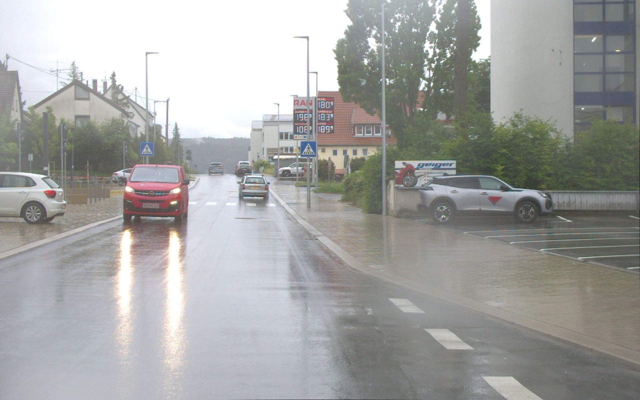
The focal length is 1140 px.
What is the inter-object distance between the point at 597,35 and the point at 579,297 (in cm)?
3657

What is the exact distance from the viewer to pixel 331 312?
52971 mm

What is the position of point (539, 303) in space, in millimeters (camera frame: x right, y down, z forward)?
(2699, 1303, 13933)

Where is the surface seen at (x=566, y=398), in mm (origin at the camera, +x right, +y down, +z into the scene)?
(1787, 1450, 8223)

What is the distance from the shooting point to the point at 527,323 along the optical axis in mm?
12493

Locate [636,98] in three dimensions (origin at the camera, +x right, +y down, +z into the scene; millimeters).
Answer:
(13648, -4148, 48869)

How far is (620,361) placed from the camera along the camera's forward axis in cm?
1003

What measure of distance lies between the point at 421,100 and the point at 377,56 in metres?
3.02

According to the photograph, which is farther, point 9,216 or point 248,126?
point 248,126

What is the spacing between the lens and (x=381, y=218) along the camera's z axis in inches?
1773

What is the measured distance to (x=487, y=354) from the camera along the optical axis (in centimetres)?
1011

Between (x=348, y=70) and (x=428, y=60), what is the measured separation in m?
4.52

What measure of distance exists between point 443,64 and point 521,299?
41934 mm

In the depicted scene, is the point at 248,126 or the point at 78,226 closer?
the point at 78,226

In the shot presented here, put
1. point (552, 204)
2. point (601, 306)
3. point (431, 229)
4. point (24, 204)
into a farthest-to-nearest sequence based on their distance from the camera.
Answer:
point (431, 229), point (552, 204), point (24, 204), point (601, 306)

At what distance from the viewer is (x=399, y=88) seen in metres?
53.0

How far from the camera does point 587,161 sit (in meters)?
40.8

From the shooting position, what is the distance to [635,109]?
161 ft

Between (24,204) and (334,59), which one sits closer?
(24,204)

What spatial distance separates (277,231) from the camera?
216ft

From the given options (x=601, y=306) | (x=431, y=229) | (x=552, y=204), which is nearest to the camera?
(x=601, y=306)

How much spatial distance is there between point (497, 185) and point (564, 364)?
85.6 feet

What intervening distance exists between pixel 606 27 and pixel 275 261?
710 inches
